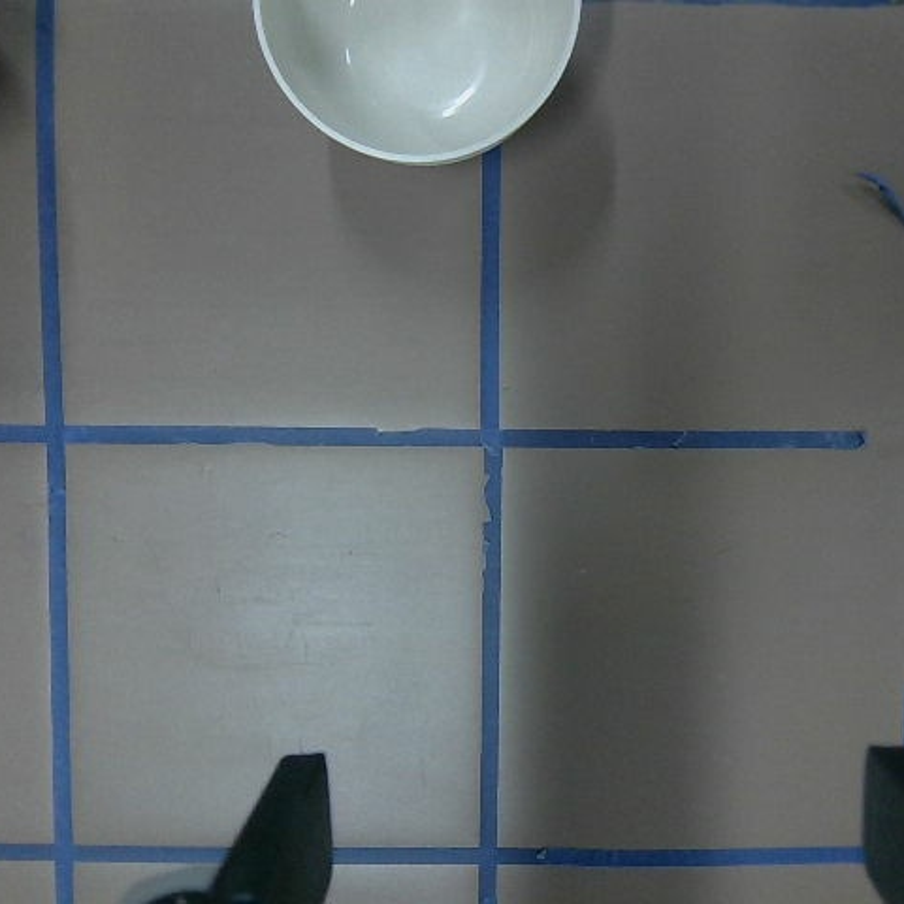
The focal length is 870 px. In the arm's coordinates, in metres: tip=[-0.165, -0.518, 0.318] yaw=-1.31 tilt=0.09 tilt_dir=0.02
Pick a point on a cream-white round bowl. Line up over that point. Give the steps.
Cream-white round bowl: at (407, 80)
Where the gripper would land: (538, 543)
Offset right in the image ≈ -0.064 m
Offset up in the image ≈ 0.252 m
Image right, in the arm's axes = (cos(yaw), sin(yaw)) = (cos(-1.31), sin(-1.31)) = (0.258, -0.966)
Image up, in the arm's axes = (-sin(yaw), cos(yaw)) = (0.966, 0.258)
Move = offset right × image right + offset up × image up = -0.064 × (0.258, -0.966) + 0.252 × (0.966, 0.258) = (0.227, 0.127) m
Target = tip + move = (-0.165, -0.518) + (0.227, 0.127) = (0.062, -0.391) m
Distance to move = √(0.227² + 0.127²) = 0.260 m
Already lined up (within 0.02 m)? 0.260 ≥ 0.02, so no
